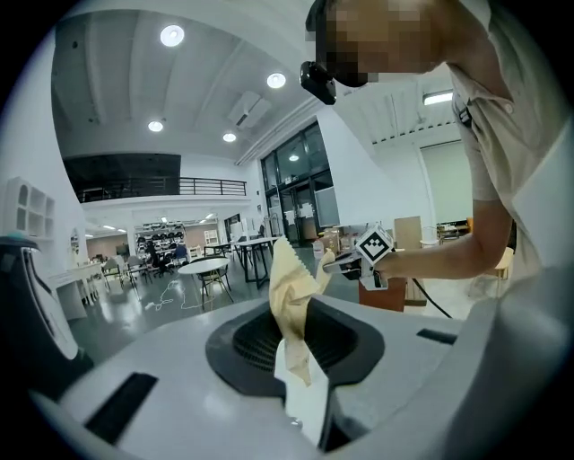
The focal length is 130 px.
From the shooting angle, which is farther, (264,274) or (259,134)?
(259,134)

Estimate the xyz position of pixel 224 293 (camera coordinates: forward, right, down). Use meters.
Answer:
(1.958, -1.033, 1.049)

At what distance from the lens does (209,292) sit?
2.00 meters

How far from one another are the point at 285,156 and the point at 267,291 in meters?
5.47

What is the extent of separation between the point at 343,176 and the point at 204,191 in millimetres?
5923

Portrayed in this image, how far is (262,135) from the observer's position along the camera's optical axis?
5.24m

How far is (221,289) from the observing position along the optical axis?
2.11m

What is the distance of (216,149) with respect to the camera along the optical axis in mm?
5789

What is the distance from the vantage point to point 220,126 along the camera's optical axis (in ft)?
15.81

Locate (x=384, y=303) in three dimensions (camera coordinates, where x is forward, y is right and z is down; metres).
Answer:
(0.930, 0.819, 0.637)

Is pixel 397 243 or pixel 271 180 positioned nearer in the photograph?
pixel 397 243

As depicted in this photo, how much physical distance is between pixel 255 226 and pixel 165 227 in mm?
4106

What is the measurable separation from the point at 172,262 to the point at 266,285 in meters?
4.65

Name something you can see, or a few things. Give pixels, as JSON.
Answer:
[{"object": "white toothbrush handle", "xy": [300, 405]}]

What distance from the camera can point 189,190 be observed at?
5177 mm

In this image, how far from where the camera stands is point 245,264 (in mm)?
2344

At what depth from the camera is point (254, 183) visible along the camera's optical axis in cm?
656.4
